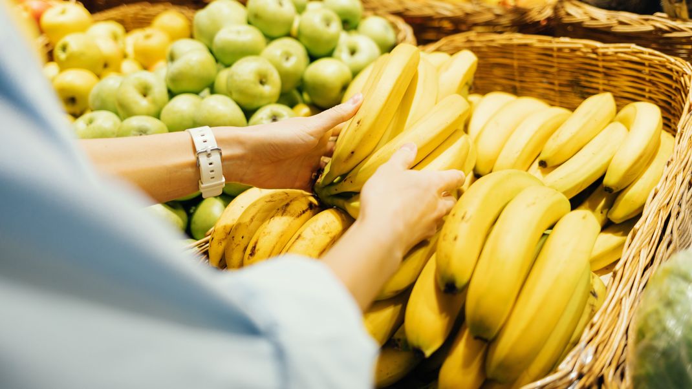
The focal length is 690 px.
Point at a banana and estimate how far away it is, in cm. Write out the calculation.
Location: (544, 295)
Edge pixels: (497, 380), (590, 212)
Apparent span = sqrt((590 - 497)**2 + (380 - 212)**2) = 192 px
True span ~ 15.4 cm
Depth = focal length * true span / apparent span = 690 * 15.4 / 192 = 55.3 cm
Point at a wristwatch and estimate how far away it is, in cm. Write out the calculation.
Location: (207, 161)
Edge pixels: (201, 127), (215, 196)
Apparent span = sqrt((215 - 201)**2 + (196 - 127)**2) = 70 px
True span ~ 7.0 cm
Depth = focal length * true span / apparent span = 690 * 7.0 / 70 = 69.0 cm
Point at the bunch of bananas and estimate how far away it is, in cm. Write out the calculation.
Location: (402, 120)
Edge pixels: (320, 198), (473, 53)
Apparent span = sqrt((473 - 320)**2 + (198 - 53)**2) = 211 px
True span ~ 20.6 cm
Depth = focal length * true span / apparent span = 690 * 20.6 / 211 = 67.4 cm
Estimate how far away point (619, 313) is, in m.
0.58
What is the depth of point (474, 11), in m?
1.05
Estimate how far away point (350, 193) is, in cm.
67.3
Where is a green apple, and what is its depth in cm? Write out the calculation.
Location: (287, 61)
Edge pixels: (280, 38), (295, 88)
Apparent span = sqrt((295 - 280)**2 + (88 - 38)**2) = 52 px
True span ~ 7.2 cm
Depth = focal length * true span / apparent span = 690 * 7.2 / 52 = 95.5 cm
